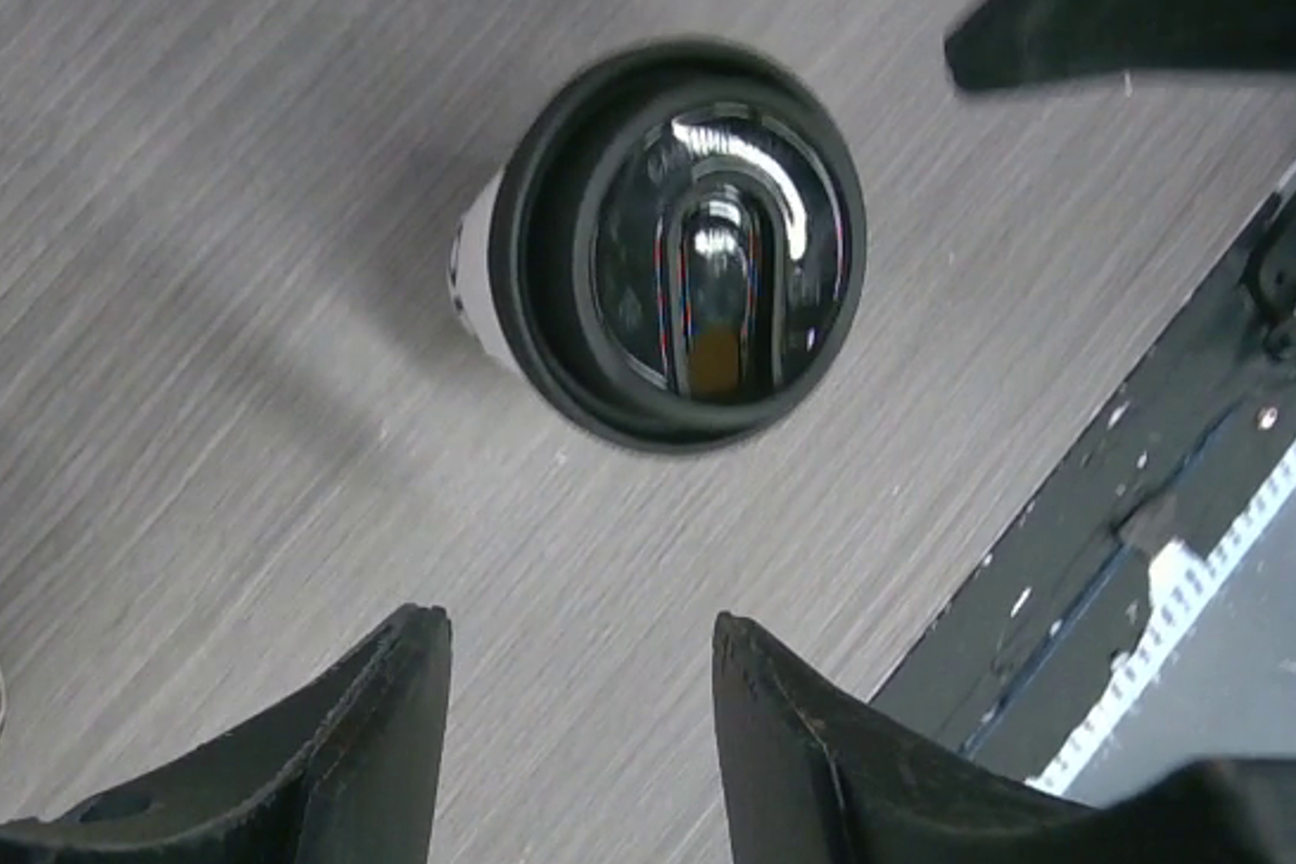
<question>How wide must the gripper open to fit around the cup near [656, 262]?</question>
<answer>8.1 cm</answer>
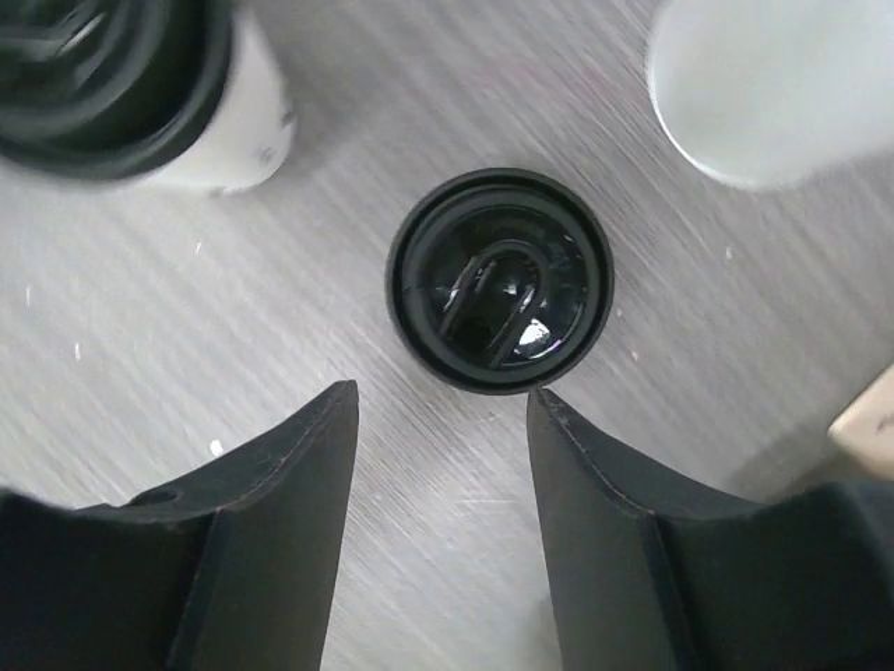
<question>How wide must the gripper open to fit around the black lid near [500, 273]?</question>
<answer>8.8 cm</answer>
